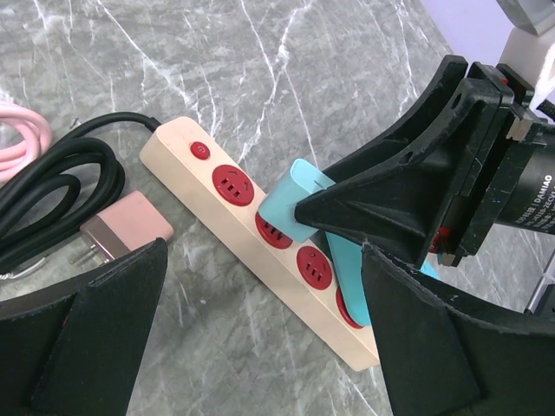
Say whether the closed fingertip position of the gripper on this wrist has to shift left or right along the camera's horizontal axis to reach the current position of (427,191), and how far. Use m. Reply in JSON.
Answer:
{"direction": "right", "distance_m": 0.084}

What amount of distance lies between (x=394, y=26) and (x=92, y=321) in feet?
1.884

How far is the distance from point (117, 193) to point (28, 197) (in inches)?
2.21

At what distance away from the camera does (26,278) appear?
0.681ft

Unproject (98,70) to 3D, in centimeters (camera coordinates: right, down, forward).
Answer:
(-14.4, -11.3, 27.1)

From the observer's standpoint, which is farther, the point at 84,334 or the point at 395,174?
the point at 395,174

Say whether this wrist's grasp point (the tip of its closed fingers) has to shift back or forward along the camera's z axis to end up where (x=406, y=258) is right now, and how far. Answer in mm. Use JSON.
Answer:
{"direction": "forward", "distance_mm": 45}

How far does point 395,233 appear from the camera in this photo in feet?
0.639

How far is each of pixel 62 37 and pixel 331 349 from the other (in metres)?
0.337

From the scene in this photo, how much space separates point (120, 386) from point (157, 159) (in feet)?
0.548

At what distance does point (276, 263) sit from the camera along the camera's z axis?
9.84 inches

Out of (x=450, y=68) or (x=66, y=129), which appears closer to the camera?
(x=450, y=68)

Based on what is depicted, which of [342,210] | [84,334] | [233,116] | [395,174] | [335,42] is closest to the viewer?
[84,334]

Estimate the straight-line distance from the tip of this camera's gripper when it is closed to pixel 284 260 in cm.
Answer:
10.3

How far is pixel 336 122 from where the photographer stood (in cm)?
38.4

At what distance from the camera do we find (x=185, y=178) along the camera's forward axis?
0.242 metres

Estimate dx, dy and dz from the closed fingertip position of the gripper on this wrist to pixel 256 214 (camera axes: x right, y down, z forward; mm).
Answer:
(-9, -15, 103)

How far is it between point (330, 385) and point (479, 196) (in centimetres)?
20.0

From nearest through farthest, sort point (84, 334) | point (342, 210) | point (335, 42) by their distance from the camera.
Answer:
point (84, 334) < point (342, 210) < point (335, 42)

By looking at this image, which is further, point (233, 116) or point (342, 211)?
point (233, 116)

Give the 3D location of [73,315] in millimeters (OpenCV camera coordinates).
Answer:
(-50, 26, 82)

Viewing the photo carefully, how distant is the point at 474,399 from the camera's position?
0.219ft

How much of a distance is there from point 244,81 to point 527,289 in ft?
1.512

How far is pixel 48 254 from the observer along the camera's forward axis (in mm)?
216

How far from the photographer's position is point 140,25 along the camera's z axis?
11.94 inches

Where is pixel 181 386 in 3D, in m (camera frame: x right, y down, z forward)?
(-0.064, 0.120, 0.229)

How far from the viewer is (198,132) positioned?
26.1 cm
